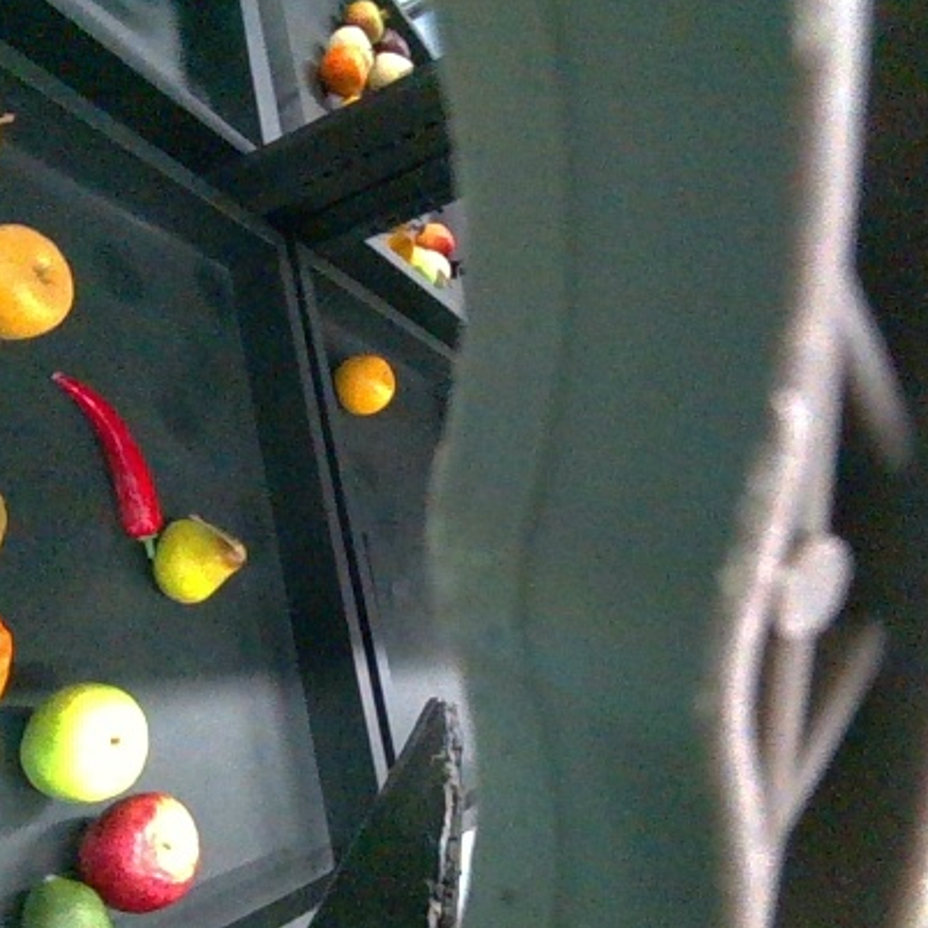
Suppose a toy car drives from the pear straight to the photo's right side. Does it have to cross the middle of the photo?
Yes.
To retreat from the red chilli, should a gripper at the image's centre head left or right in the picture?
Right.
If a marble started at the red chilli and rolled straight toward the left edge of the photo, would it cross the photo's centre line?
No.
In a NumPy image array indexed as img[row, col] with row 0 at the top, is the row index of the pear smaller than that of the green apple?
Yes.
